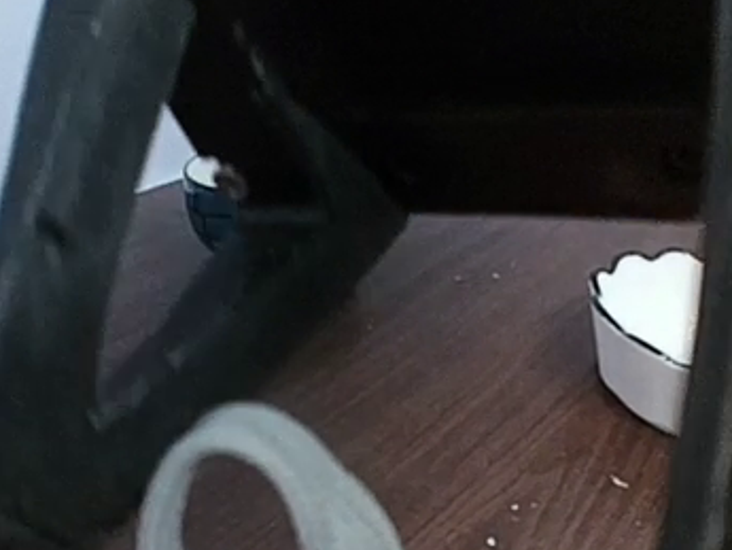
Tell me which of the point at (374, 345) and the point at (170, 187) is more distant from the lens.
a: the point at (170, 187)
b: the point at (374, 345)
a: the point at (170, 187)

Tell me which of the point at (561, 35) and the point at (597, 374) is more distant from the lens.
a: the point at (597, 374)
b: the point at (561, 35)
a: the point at (597, 374)

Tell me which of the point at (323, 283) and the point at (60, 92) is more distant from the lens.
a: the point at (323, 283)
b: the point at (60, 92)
a: the point at (323, 283)

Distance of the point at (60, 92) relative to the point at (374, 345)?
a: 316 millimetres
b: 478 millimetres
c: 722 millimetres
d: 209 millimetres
a: 316 millimetres

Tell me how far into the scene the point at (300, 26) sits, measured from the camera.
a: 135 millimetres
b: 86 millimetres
b: 86 millimetres

